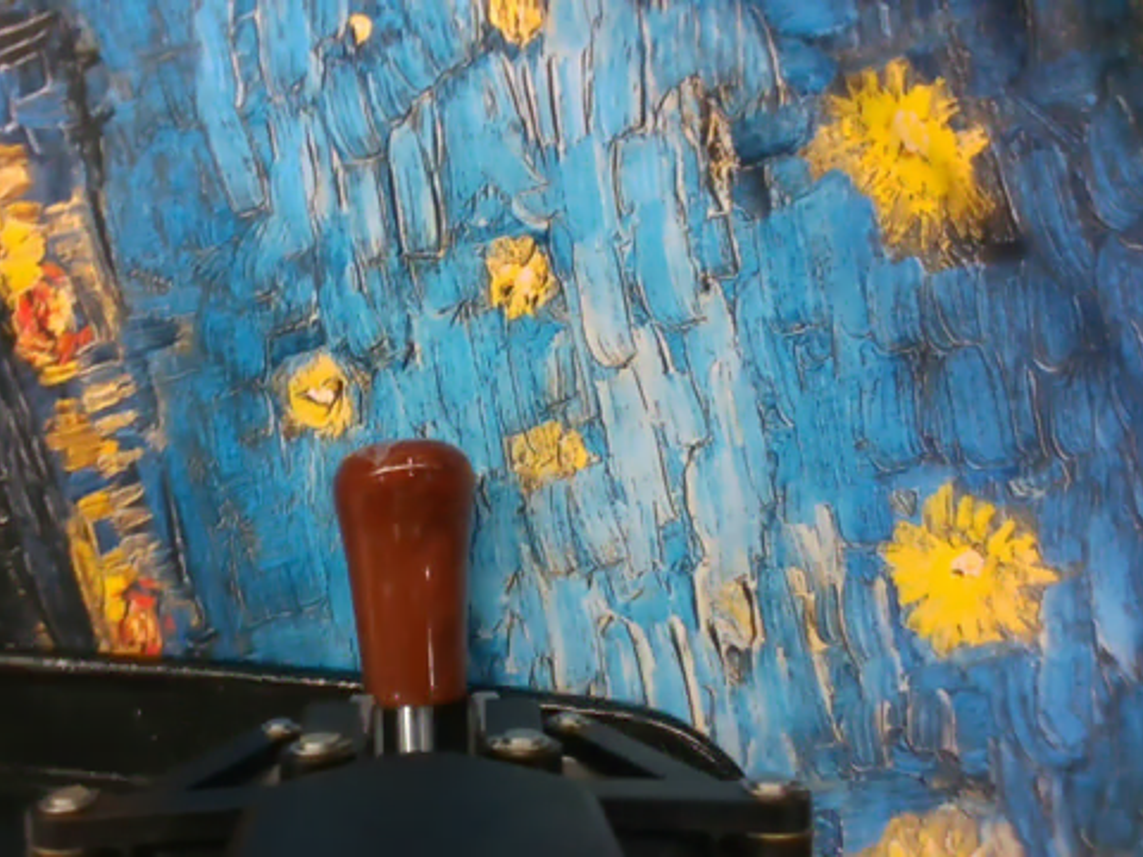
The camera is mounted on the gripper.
how long is the glossy reddish-brown knob actually, not in the image -> roughly 73 millimeters
gripper aperture needed for the glossy reddish-brown knob? -> roughly 32 millimeters
Compute the depth of the glossy reddish-brown knob in camera coordinates. -> roughly 291 millimeters
